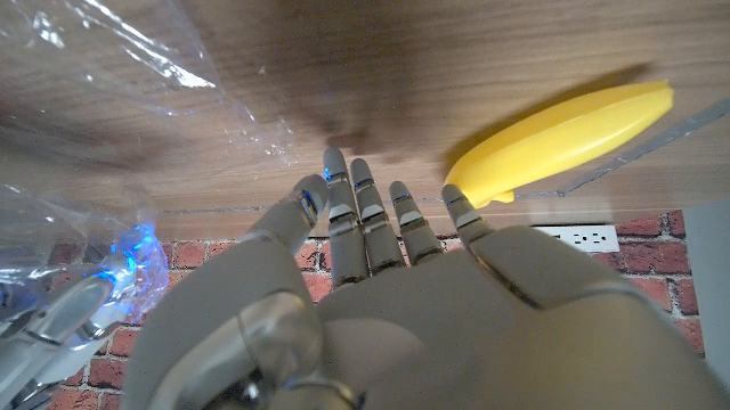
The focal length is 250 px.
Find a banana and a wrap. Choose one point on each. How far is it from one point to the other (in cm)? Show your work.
Banana: at (560, 130), depth ≈ 13.1 cm
Wrap: at (103, 68), depth ≈ 11.5 cm
Gap across the image ≈ 22.1 cm
Depth gap = 13.1 − 11.5 = 1.6 cm
Total distance = √(gap across the image² + depth gap²) = √(22.1² + 1.6²) = 22.2 cm
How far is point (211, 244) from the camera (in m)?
0.655
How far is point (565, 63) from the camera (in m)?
0.114
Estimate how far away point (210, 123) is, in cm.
15.7
